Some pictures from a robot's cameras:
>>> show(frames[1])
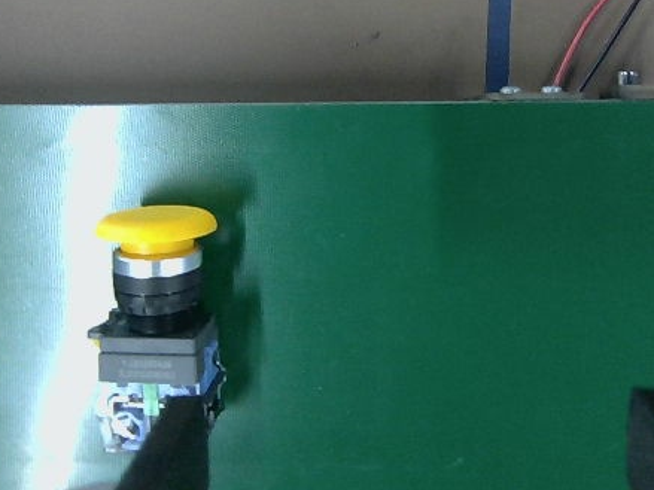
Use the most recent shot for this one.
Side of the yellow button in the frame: left.
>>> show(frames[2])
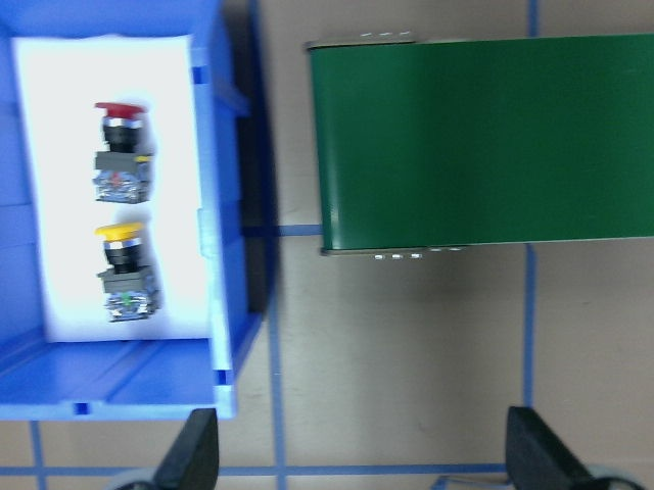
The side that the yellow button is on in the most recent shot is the left.
